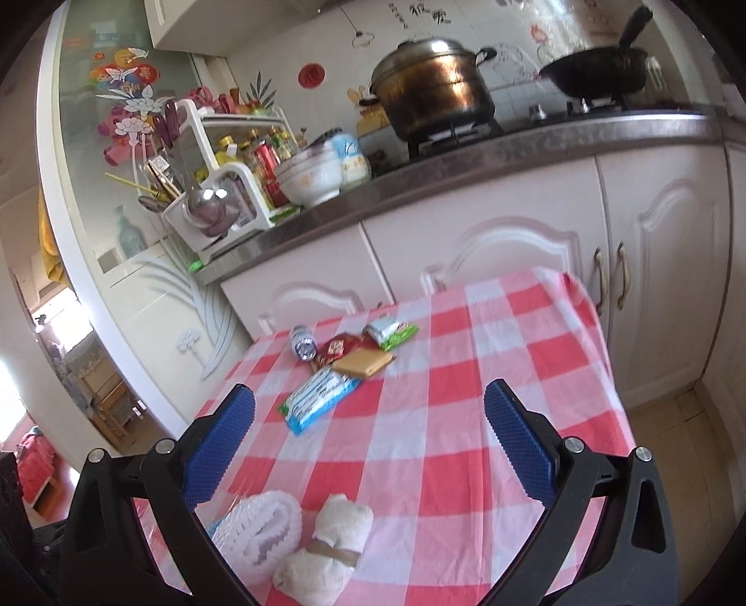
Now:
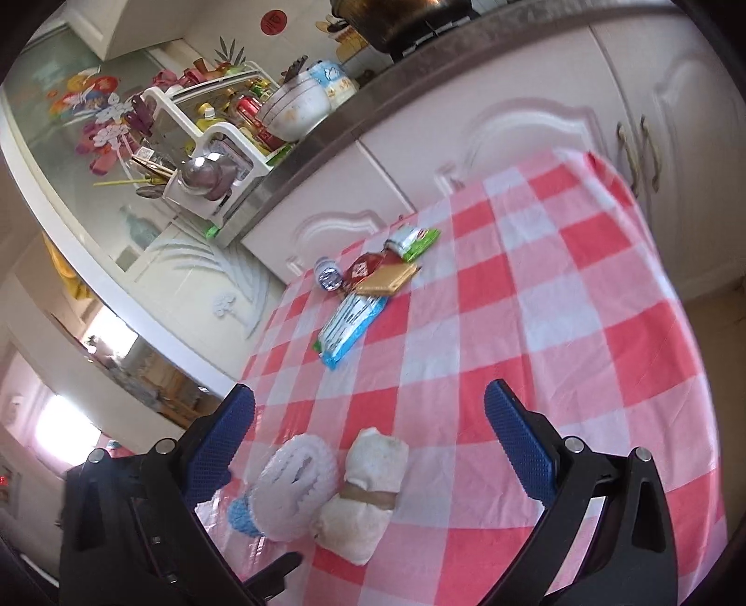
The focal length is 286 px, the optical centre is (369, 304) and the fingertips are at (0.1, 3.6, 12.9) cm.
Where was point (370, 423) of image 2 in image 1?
[336, 490]
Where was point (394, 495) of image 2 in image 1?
[357, 554]
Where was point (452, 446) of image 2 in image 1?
[414, 517]
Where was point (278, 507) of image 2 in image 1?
[245, 553]
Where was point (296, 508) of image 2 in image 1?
[264, 556]
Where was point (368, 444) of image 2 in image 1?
[340, 507]
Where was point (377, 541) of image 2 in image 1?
[338, 594]
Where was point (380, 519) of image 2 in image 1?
[344, 574]
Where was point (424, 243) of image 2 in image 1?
[403, 336]
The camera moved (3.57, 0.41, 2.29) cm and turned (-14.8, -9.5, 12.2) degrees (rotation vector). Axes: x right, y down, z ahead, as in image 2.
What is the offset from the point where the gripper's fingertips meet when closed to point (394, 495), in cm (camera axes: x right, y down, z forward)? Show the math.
Match in image 1: (357, 554)
Lens distortion: too large to triangulate
Depth ≈ 15.7 cm
Right of the camera ≈ 1.7 cm
Down from the camera ≈ 12.5 cm
From the fingertips = (right, down, depth) - fingertips = (1.7, 12.5, 15.7) - (0.1, 3.6, 12.9) = (1.6, 8.9, 2.8) cm
If I closed now, would that point be between the fingertips? no
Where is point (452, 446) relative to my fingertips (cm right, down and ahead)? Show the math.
Match in image 1: (414, 517)
Lens distortion: too large to triangulate
Depth ≈ 16.8 cm
Right of the camera ≈ 5.6 cm
Down from the camera ≈ 9.5 cm
From the fingertips = (right, down, depth) - fingertips = (5.6, 9.5, 16.8) - (0.1, 3.6, 12.9) = (5.5, 5.9, 3.9) cm
If I closed now, would that point be between the fingertips? no
